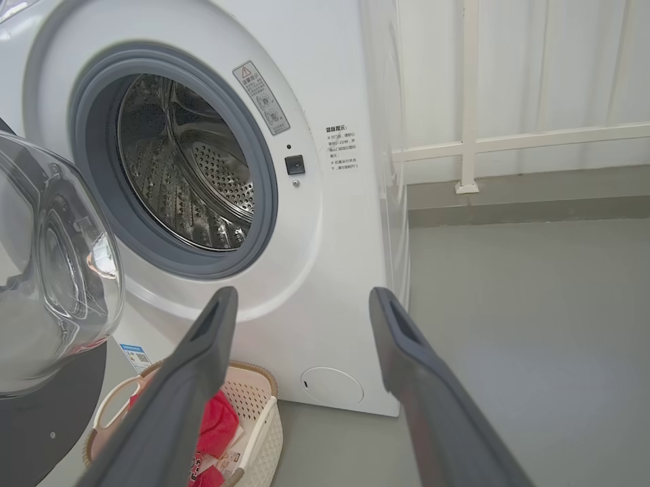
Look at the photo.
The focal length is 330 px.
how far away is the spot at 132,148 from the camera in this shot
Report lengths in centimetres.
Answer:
51 centimetres.
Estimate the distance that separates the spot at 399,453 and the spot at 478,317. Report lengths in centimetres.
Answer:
34 centimetres.
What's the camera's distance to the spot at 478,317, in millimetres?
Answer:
707 millimetres.
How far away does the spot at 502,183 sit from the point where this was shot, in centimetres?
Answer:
106 centimetres.
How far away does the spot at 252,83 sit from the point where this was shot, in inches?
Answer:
13 inches.
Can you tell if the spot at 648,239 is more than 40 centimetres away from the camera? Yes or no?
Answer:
Yes.
